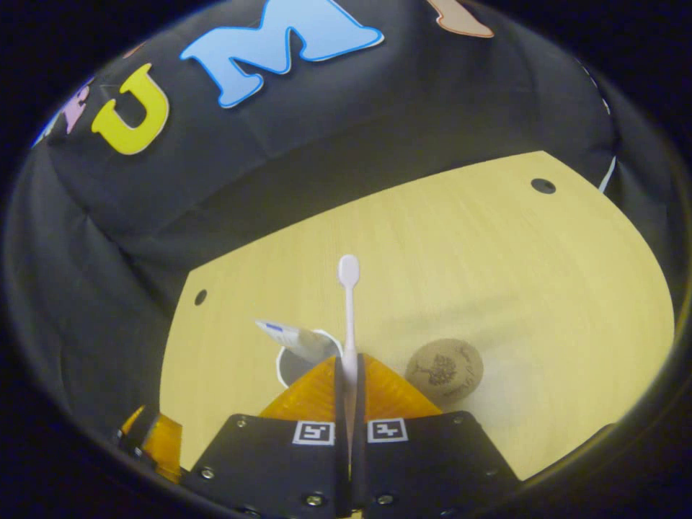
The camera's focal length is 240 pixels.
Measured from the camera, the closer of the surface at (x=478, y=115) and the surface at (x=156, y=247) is the surface at (x=478, y=115).
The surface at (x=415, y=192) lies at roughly 20 in from the camera.
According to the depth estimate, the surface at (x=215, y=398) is 13 in from the camera.
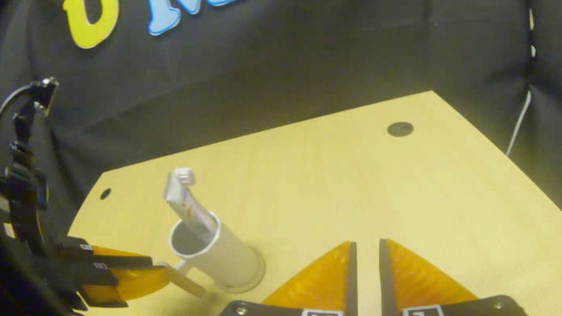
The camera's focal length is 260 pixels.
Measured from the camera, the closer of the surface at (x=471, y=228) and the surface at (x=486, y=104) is the surface at (x=471, y=228).
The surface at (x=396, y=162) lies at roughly 17 in from the camera.
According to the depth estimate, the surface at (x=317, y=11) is 19 in from the camera.
